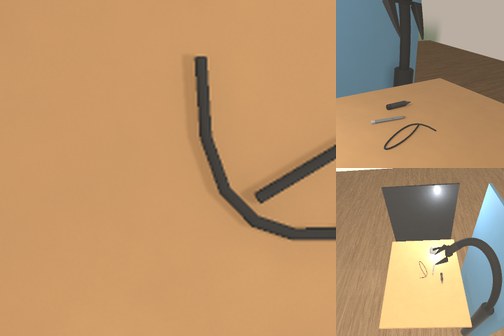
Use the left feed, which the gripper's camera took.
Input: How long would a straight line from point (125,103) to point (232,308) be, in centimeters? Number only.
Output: 8.1
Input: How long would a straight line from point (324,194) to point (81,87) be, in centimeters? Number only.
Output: 9.4
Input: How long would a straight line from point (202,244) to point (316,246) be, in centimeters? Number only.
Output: 4.0
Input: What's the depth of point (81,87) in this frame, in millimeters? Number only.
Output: 369
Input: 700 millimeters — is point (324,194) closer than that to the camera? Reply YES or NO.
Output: YES
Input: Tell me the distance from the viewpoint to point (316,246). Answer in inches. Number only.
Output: 14.1
